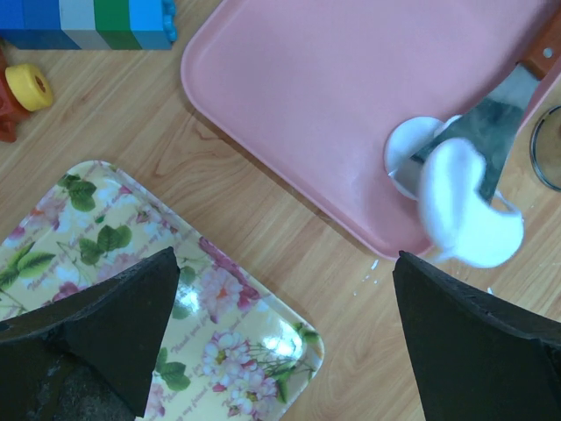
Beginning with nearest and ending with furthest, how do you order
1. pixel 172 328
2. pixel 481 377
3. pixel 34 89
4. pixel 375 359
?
pixel 481 377
pixel 34 89
pixel 172 328
pixel 375 359

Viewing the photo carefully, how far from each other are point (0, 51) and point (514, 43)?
14.09 inches

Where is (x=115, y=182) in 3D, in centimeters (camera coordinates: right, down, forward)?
(-11.0, -1.8, 25.6)

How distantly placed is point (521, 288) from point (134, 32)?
338 mm

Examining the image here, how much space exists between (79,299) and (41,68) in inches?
8.68

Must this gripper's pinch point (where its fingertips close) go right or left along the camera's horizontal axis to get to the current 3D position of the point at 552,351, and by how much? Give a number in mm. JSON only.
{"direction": "right", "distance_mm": 43}

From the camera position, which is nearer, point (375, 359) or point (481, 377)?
point (481, 377)

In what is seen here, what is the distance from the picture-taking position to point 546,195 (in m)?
0.297

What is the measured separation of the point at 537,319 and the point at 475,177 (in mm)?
185

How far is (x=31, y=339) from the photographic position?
0.215 ft

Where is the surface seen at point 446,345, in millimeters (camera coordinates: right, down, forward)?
(45, 36, 100)

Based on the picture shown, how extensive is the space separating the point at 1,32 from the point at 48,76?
0.108 feet

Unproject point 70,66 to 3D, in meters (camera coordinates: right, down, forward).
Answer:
(-0.139, -0.095, 0.252)

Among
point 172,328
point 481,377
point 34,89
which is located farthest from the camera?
point 172,328

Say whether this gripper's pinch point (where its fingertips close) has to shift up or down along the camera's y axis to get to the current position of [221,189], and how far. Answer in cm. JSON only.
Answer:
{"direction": "up", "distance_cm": 3.3}

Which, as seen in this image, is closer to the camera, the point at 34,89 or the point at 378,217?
the point at 34,89

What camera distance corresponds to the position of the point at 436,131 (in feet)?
0.898

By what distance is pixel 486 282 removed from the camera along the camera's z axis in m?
0.294

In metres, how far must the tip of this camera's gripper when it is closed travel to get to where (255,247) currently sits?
0.125

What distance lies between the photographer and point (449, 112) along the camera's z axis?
0.282 m

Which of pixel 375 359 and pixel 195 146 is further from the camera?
pixel 375 359

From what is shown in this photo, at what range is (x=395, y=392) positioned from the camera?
290 mm

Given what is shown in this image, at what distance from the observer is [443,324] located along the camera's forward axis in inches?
4.02

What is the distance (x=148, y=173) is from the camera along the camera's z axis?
0.857ft

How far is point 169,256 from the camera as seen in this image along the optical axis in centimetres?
14.1

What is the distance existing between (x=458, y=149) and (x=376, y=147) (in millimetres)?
56

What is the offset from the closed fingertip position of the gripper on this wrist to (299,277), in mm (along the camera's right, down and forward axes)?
(12, 30, 127)
